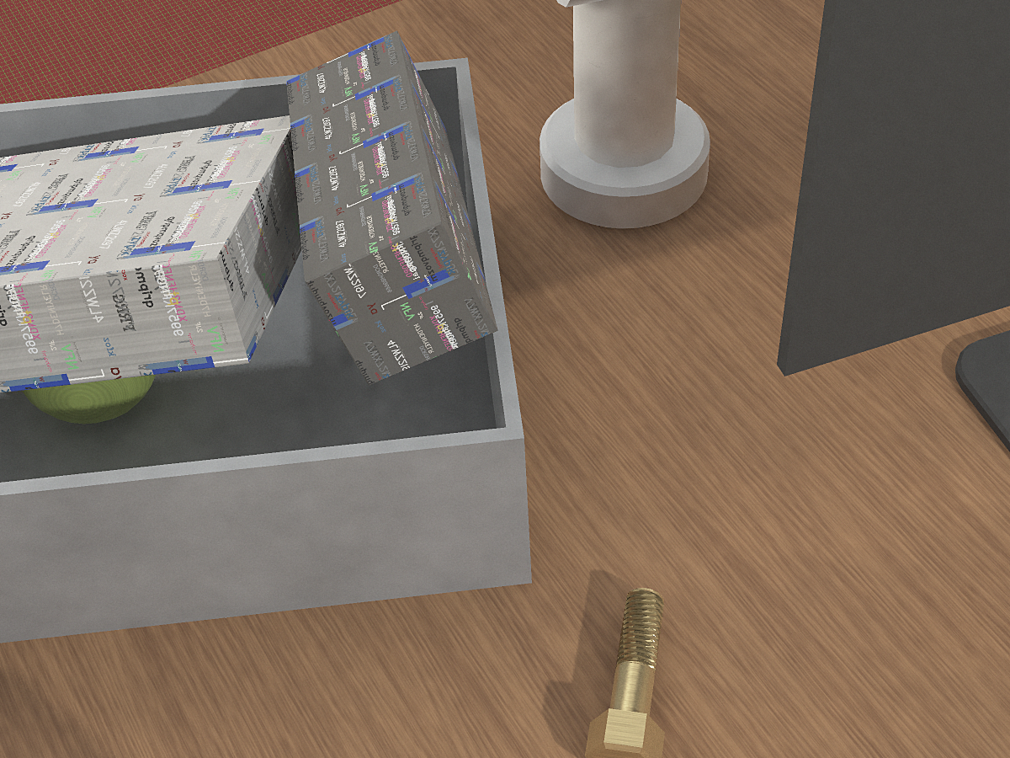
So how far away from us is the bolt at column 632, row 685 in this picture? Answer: 737 mm
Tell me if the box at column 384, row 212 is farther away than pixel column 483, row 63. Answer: nope
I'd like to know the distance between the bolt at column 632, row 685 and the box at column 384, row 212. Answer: 256 mm
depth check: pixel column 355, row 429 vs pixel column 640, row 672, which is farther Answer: pixel column 355, row 429
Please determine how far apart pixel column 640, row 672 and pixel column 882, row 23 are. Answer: 333 mm
